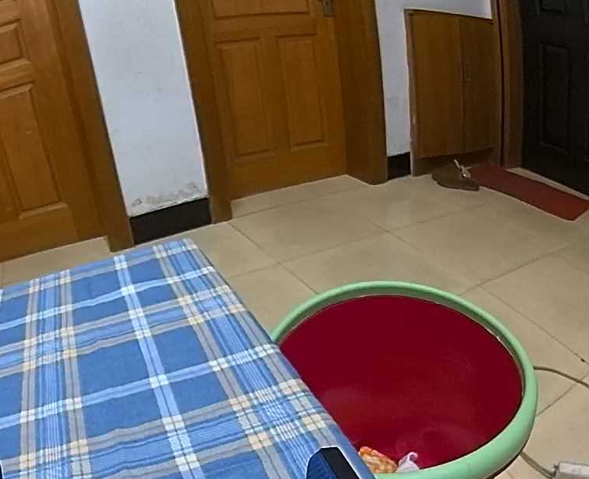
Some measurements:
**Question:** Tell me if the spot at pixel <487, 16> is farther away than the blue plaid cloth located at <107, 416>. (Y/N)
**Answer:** Y

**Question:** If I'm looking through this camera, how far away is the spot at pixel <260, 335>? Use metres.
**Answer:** About 0.384 m

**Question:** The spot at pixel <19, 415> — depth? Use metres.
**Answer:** About 0.293 m

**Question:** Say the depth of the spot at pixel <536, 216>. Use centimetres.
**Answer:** About 207.6 cm

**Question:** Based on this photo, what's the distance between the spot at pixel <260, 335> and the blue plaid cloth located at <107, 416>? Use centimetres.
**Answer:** About 14.0 cm

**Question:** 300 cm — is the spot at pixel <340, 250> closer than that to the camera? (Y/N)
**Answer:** Y

